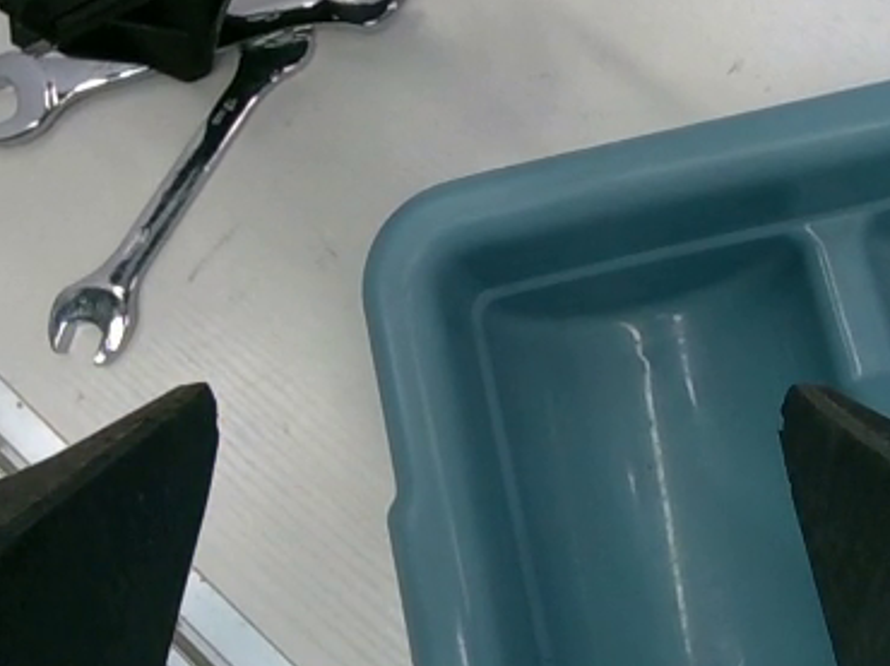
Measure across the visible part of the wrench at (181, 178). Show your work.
Actual span ≈ 13.1 cm
Edges: (89, 323), (274, 34)
Span in pixels = √((274 - 89)² + (323 - 34)²) = 343 px
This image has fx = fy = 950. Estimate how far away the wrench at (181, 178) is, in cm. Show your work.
Depth = focal length · actual span / span in pixels = 950 · 13.1 / 343 = 36.3 cm
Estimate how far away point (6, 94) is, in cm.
37.8
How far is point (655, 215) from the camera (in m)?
0.263
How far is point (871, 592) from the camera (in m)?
0.114
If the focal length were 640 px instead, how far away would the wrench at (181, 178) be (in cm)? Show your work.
Depth = focal length · actual span / span in pixels = 640 · 13.1 / 343 = 24.4 cm
